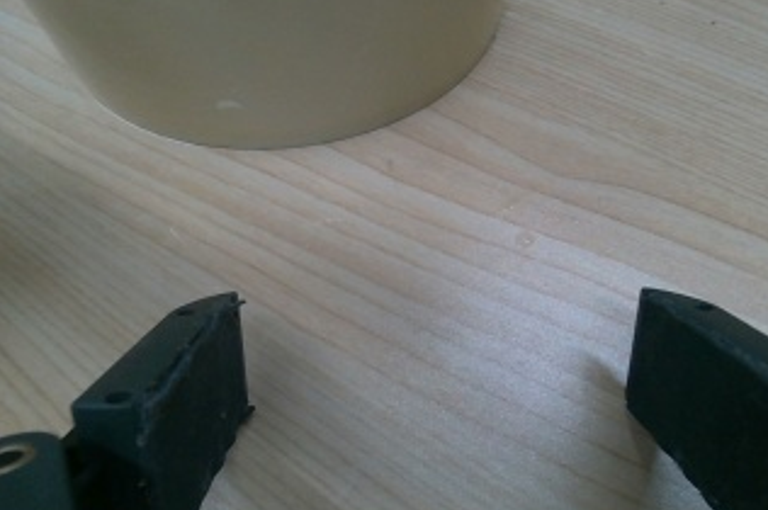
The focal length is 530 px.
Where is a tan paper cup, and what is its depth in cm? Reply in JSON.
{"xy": [256, 71], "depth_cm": 11.3}
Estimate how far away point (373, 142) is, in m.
0.14
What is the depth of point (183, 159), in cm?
13.3
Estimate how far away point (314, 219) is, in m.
0.12
